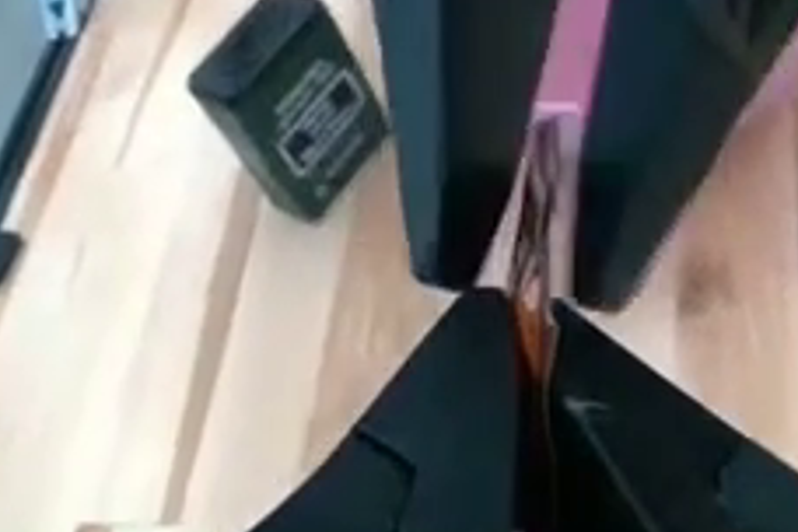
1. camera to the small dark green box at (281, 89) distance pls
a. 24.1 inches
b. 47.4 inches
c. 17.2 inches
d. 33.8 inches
c. 17.2 inches
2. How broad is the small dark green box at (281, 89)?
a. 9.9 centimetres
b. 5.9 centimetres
b. 5.9 centimetres
